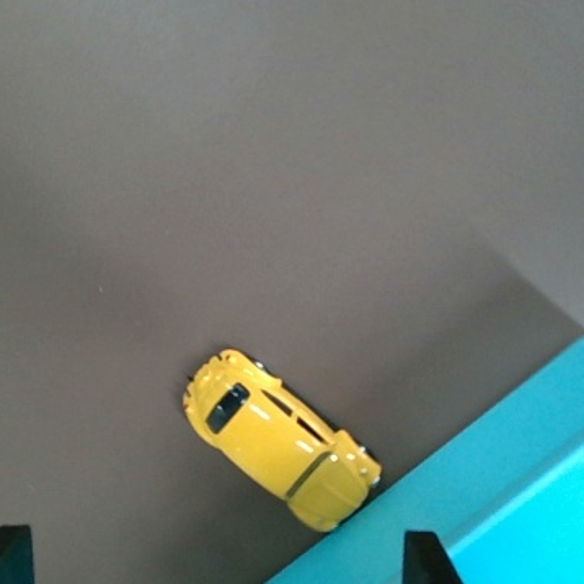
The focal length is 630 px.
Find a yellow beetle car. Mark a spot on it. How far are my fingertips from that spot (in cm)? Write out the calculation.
Where the fingertips would meet: pixel (223, 544), depth ≈ 16.4 cm
Yellow beetle car: pixel (240, 408), depth ≈ 30.4 cm
Ahead = object depth − fingertip depth = 30.4 − 16.4 = 14.0 cm
Right of the fingertips ≈ -0.1 cm
Down from the fingertips ≈ -1.4 cm
Straight-line distance = √(ahead² + right² + down²) = √(14.0² + (-0.1)² + (-1.4)²) = 14.1 cm
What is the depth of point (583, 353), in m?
0.309
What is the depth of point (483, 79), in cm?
31.0
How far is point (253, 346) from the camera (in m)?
0.327
